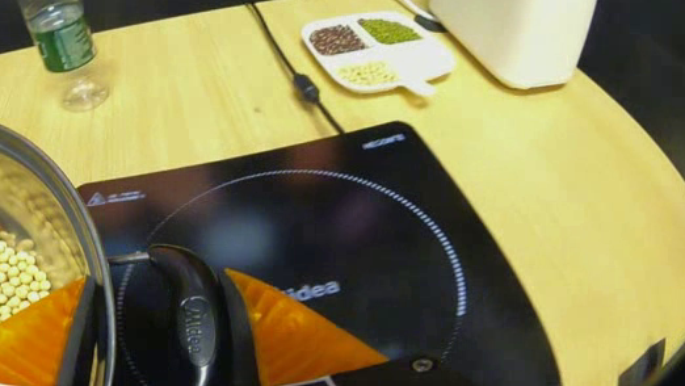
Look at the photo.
How far does the camera sit from pixel 307,158? Give it in cm. Answer: 29.9 cm.
How far away from the viewer does the cooktop at 358,246 sit? Give it in cm. Answer: 25.6 cm.
Guess how far pixel 365,192 is from the lens. Give it in cm. Answer: 28.4 cm.
